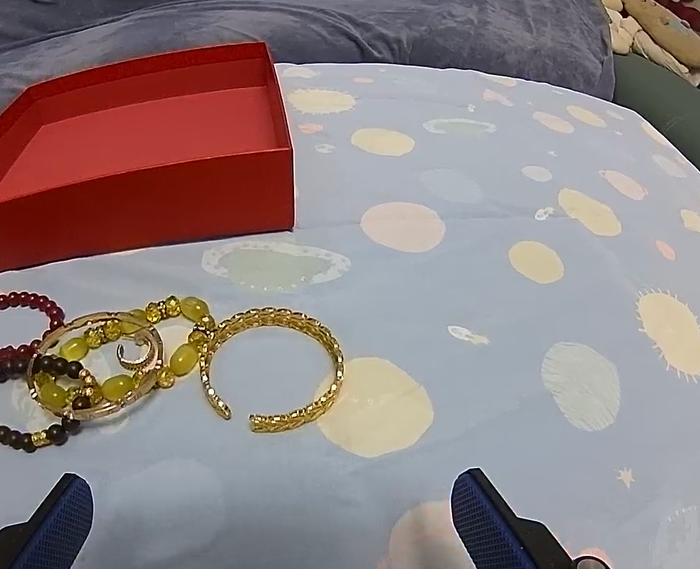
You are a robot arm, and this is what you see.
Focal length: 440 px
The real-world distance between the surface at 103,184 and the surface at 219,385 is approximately 11.6 centimeters.
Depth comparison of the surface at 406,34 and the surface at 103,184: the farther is the surface at 406,34.
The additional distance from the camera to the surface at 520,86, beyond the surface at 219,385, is 31.1 centimeters.
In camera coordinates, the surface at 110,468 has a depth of 14.0 centimeters.
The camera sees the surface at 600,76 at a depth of 94.4 centimeters.
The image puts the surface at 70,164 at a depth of 29.6 centimeters.
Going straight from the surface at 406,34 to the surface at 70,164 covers 77.6 centimeters.
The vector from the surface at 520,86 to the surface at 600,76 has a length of 71.8 centimeters.
